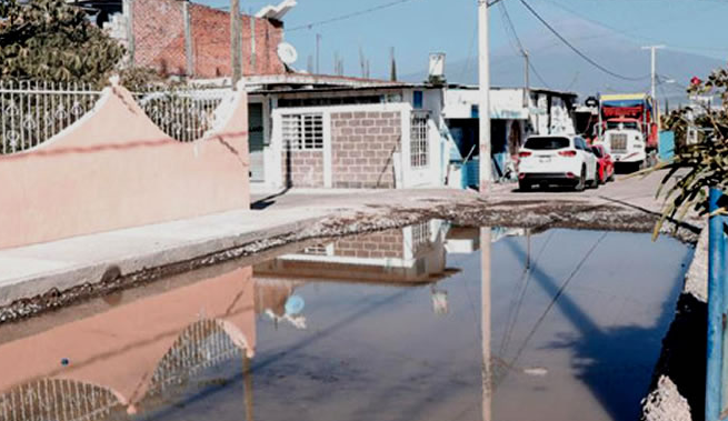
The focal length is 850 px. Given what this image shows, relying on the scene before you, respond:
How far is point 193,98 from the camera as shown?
17203mm

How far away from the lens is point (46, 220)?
1279 cm

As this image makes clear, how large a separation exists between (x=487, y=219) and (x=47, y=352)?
1159 cm

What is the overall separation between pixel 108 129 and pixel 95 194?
1.12m

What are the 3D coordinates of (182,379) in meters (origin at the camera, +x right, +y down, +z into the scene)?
(-1.46, 1.36, 6.91)

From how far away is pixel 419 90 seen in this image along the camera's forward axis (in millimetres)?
25725

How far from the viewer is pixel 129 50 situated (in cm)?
3284

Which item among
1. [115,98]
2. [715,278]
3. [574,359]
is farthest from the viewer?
[115,98]

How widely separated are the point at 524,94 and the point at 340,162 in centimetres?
1016

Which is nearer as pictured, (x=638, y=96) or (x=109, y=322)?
(x=109, y=322)

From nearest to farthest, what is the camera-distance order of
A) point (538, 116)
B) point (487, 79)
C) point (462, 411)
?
point (462, 411) → point (487, 79) → point (538, 116)

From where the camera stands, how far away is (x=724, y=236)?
14.4 ft

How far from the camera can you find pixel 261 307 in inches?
383

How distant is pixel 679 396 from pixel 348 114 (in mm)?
21157

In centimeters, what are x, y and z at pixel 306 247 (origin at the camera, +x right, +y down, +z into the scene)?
(-99, 62, 1453)

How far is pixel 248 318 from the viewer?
361 inches

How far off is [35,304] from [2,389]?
9.65 ft

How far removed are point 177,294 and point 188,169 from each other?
20.3 ft

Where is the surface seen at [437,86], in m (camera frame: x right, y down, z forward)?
(2.22, -3.77, 25.62)

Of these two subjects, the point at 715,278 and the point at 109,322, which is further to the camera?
the point at 109,322

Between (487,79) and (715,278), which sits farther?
(487,79)

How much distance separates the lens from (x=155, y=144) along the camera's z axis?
15168 mm

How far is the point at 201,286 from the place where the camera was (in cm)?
1093
